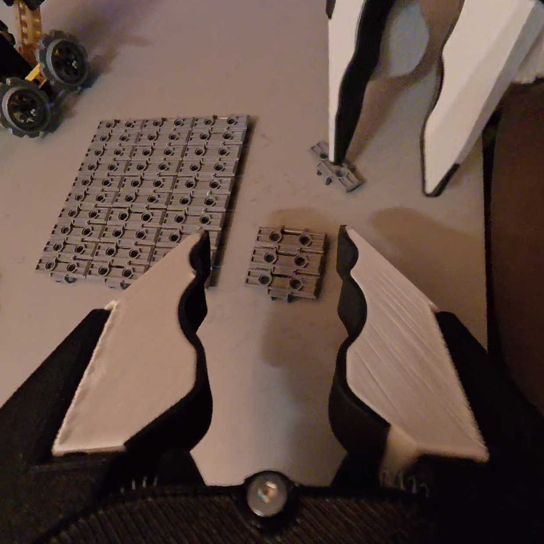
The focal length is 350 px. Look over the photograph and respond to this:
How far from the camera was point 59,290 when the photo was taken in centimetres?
21.4

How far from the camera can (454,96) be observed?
12.4 centimetres

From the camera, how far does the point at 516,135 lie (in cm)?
17.3

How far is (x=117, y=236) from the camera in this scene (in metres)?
0.21

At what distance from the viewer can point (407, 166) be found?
195 mm

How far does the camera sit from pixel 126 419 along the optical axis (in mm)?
66

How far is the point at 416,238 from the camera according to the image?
177 mm

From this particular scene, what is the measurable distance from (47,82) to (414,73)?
26.8 centimetres

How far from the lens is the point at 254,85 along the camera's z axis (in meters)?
0.24

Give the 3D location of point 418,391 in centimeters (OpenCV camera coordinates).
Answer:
(3.0, 2.4, 7.2)

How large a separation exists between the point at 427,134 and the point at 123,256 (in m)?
0.17

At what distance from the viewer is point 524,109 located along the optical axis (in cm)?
17.4

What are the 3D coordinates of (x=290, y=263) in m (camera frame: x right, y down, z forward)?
(0.009, -0.004, 0.181)

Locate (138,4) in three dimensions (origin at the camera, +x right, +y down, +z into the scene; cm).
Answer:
(-12.0, -24.0, 31.6)

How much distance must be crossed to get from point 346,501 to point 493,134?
206mm

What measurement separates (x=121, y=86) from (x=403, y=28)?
0.21 metres
